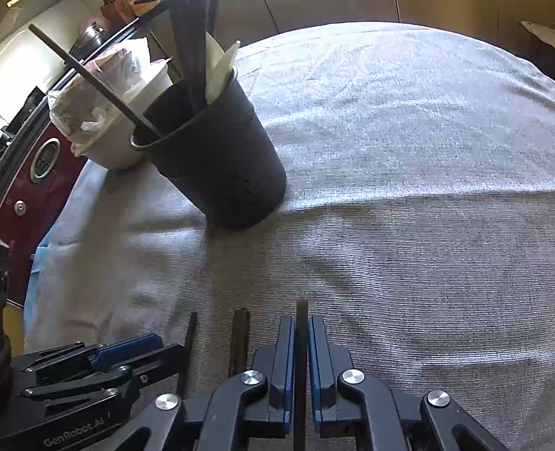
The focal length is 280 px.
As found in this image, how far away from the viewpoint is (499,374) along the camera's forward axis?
99 millimetres

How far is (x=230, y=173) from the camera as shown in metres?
0.168

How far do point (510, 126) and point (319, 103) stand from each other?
19.2 centimetres

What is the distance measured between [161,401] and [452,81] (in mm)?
339

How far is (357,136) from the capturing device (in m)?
0.221

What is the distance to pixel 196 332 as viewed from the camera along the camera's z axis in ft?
0.603

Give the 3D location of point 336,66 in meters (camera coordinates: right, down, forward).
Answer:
(0.068, -0.198, 0.294)

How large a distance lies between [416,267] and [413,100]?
0.559 ft

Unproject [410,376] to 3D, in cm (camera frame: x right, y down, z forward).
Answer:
(7.2, 8.2, 12.1)

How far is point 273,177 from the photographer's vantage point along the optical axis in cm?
19.9

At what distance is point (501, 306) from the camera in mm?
117

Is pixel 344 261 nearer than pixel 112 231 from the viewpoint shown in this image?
Yes

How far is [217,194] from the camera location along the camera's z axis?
0.585ft

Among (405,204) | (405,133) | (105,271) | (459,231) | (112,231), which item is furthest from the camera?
(112,231)

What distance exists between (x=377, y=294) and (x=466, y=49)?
0.348m

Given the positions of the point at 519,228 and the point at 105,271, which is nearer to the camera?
the point at 519,228

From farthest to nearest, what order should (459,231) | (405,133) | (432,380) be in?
(405,133), (459,231), (432,380)

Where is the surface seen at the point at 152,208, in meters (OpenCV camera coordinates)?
(-0.135, -0.020, 0.276)

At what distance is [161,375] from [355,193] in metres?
0.179

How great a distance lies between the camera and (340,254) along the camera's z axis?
172 millimetres

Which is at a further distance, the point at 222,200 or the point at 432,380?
the point at 222,200

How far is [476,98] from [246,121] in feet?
0.738

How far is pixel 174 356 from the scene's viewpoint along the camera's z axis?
6.01 inches
